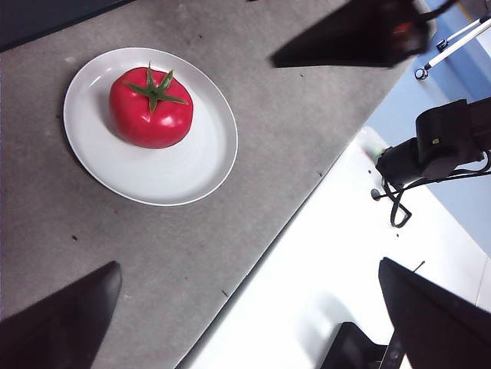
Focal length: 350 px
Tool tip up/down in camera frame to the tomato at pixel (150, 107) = Up
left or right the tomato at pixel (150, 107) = Left
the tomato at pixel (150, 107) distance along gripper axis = 9.2in
